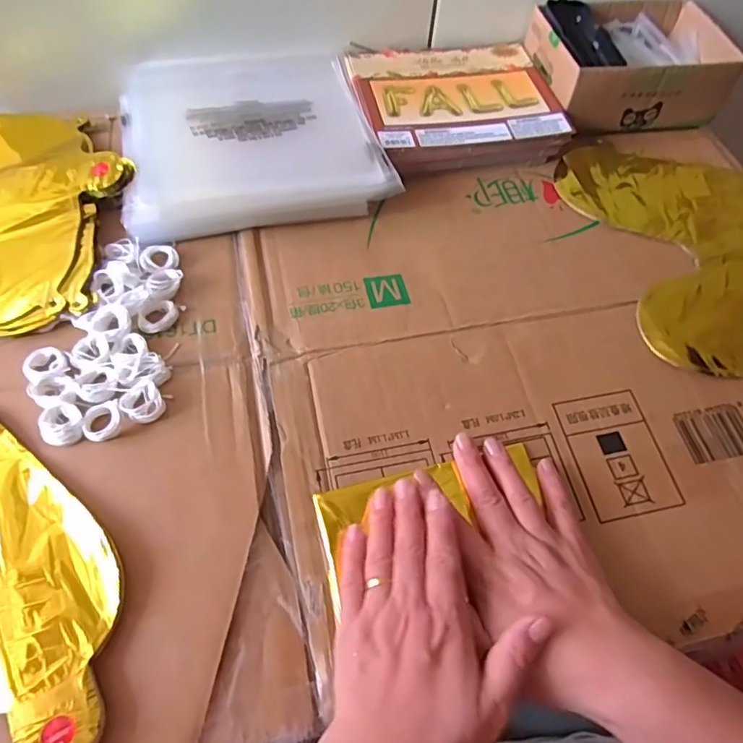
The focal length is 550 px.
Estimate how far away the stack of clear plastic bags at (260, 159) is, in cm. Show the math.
Endpoints: (122, 214), (400, 177)
Actual span ≈ 26.2 cm
Span in pixels = sqrt((400 - 122)^2 + (214 - 177)^2) = 280 px
Depth = focal length * actual span / span in pixels = 550 * 26.2 / 280 = 51.5 cm
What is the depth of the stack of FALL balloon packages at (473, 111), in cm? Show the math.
Endpoints: (366, 120), (557, 99)
Actual span ≈ 19.4 cm
Span in pixels = sqrt((557 - 366)^2 + (120 - 99)^2) = 192 px
Depth = focal length * actual span / span in pixels = 550 * 19.4 / 192 = 55.6 cm
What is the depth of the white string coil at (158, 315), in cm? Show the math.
Endpoints: (137, 316), (178, 316)
Actual span ≈ 3.1 cm
Span in pixels = 178 - 137 = 41 px
Depth = focal length * actual span / span in pixels = 550 * 3.1 / 41 = 41.6 cm
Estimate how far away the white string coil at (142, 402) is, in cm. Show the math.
Endpoints: (124, 413), (158, 389)
Actual span ≈ 2.9 cm
Span in pixels = sqrt((158 - 124)^2 + (413 - 389)^2) = 42 px
Depth = focal length * actual span / span in pixels = 550 * 2.9 / 42 = 38.0 cm
